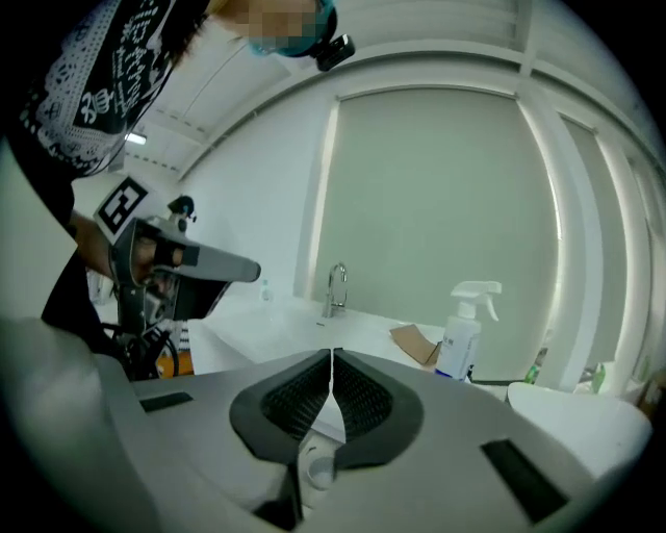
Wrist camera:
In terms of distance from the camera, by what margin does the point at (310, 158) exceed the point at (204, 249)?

~78.8 cm

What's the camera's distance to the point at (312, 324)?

~65.3 cm

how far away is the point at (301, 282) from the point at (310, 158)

~83.2 cm

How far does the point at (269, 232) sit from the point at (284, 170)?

~48.7 cm

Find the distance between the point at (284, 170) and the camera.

~99.8 cm

